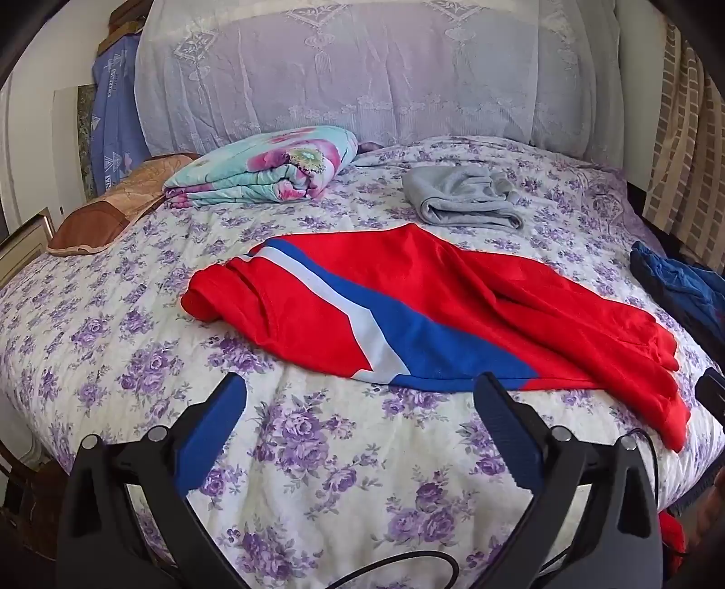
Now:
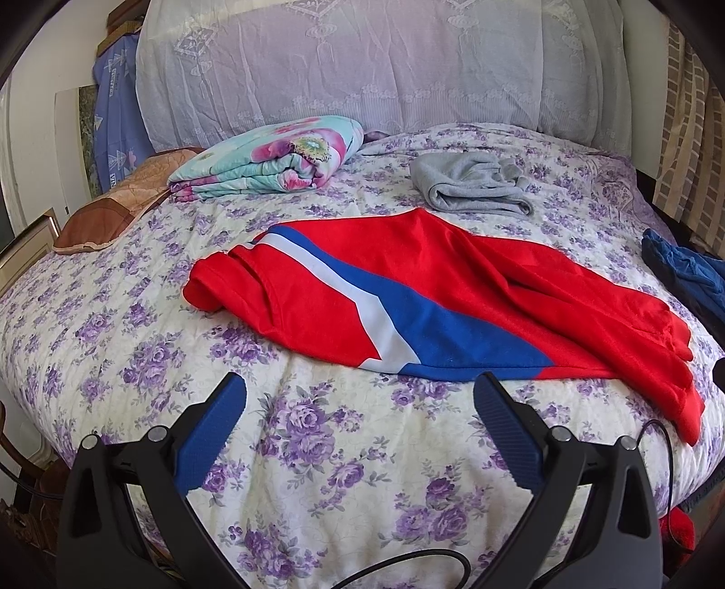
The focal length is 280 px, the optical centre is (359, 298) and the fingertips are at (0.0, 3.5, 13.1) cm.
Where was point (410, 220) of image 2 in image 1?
[402, 235]
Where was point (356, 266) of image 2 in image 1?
[349, 280]
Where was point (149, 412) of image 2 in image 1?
[148, 419]
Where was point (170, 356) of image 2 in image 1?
[168, 364]
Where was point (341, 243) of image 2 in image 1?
[335, 257]
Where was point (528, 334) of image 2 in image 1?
[514, 346]
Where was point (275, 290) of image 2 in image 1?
[271, 302]
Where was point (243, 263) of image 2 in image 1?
[240, 274]
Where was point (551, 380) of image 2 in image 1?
[536, 391]
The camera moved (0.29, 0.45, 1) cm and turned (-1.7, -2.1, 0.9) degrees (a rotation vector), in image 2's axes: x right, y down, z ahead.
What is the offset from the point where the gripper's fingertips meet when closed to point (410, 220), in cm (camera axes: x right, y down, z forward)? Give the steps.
Same point in image 1: (402, 235)
Lens distortion: small
Corrected for the turn = (402, 235) rotated by (1.7, 2.1, -0.9) degrees = (412, 225)
Shift in y = 225 - 220 = 5 px, too small to triangulate
Depth ≈ 30.5 cm
Right of the camera ≈ 5.8 cm
Down from the camera ≈ -8.8 cm
From the fingertips = (right, down, depth) - fingertips = (5.8, -8.8, 30.5) - (0.0, 3.5, 13.1) = (5.8, -12.3, 17.4) cm
Would closing now pinch that exact spot? no
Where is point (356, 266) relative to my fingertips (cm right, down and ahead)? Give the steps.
Same point in image 1: (349, 280)
Lens distortion: small
Corrected for the turn = (349, 280) rotated by (1.7, 2.1, -0.9) degrees = (359, 272)
Shift in y = 272 - 266 = 6 px, too small to triangulate
Depth ≈ 27.9 cm
Right of the camera = (x - centre x) · depth / focal length = (356 - 359) · 27.9 / 280 = -0.3 cm
Down from the camera = (y - centre y) · depth / focal length = (266 - 298) · 27.9 / 280 = -3.2 cm
From the fingertips = (right, down, depth) - fingertips = (-0.3, -3.2, 27.9) - (0.0, 3.5, 13.1) = (-0.3, -6.7, 14.8) cm
Would closing now pinch that exact spot? no
